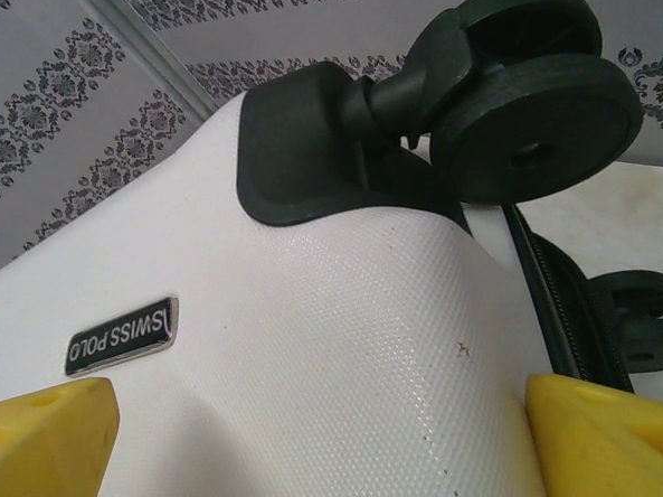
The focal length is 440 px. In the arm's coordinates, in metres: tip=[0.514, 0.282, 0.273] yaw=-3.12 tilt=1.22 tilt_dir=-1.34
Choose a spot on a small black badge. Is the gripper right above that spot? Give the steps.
Small black badge: at (143, 331)
Going straight down, the gripper lands at: (311, 399)
Offset right in the image ≈ -0.050 m
Offset up in the image ≈ 0.026 m
Image right, in the arm's axes = (cos(yaw), sin(yaw)) = (cos(-3.12), sin(-3.12)) = (-1.000, -0.022)
Image up, in the arm's axes = (-sin(yaw), cos(yaw)) = (0.022, -1.000)
Move = offset right · image right + offset up · image up = -0.050 · (-1.000, -0.022) + 0.026 · (0.022, -1.000) = (0.051, -0.025) m
Target = tip + move = (0.514, 0.282) + (0.051, -0.025) = (0.565, 0.257) m
Distance to move = √(0.051² + (-0.025)²) = 0.057 m
Lined up (within 0.02 m)? 0.057 ≥ 0.02, so no
